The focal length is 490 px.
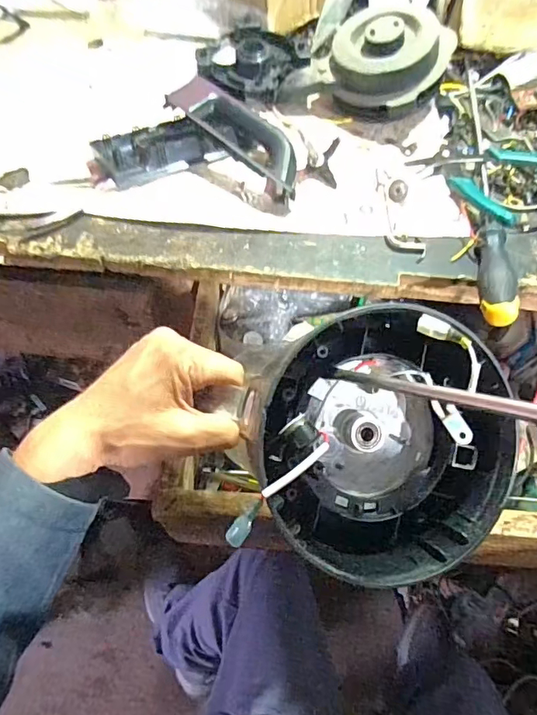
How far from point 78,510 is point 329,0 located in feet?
1.849

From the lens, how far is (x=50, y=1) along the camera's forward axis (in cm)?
63.5

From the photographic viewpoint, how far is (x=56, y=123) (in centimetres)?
49.9

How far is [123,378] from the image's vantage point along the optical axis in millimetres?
302

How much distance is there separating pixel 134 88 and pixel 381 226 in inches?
13.33

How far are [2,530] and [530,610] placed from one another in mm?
872

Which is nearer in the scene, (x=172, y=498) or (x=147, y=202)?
(x=172, y=498)

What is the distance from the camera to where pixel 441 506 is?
0.904ft

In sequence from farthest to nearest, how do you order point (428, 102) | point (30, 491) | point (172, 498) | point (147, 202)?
point (428, 102), point (147, 202), point (172, 498), point (30, 491)

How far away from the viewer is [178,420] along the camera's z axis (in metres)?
0.300

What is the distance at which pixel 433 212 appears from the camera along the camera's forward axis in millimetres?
443

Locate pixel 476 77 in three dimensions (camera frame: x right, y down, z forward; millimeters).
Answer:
(234, -315, 545)

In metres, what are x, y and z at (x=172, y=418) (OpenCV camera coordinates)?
(-0.059, 0.037, 0.299)

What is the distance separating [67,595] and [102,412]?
860mm

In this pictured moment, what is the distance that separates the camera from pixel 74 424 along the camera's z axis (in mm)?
299

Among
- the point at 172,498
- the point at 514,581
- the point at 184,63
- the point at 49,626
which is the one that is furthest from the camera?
the point at 49,626

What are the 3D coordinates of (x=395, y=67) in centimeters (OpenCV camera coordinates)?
(12.5, -28.6, 47.8)

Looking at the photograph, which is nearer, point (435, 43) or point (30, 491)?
point (30, 491)

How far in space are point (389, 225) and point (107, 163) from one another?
0.858 feet

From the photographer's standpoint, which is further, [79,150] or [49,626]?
[49,626]

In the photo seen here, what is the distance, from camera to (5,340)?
56.2 centimetres

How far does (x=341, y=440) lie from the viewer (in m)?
0.278

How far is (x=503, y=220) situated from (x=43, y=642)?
41.74 inches
